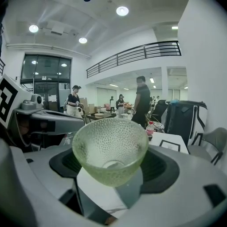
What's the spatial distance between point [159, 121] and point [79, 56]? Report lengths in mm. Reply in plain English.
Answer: Taking depth into account, point [159, 121] and point [79, 56] are 6888 mm apart.
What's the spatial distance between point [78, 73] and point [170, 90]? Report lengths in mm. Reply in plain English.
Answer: Taking depth into account, point [78, 73] and point [170, 90] are 8629 mm apart.
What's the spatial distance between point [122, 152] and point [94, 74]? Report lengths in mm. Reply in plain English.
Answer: Taking depth into account, point [122, 152] and point [94, 74] are 5523 mm apart.
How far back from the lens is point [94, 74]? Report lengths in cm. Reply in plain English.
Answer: The estimated depth of point [94, 74] from the camera is 448.8 cm.
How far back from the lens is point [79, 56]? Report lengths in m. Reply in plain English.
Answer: Point [79, 56] appears at a camera distance of 4.123 m.
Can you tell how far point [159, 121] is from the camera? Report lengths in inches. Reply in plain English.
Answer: In camera coordinates, point [159, 121] has a depth of 67.3 in.
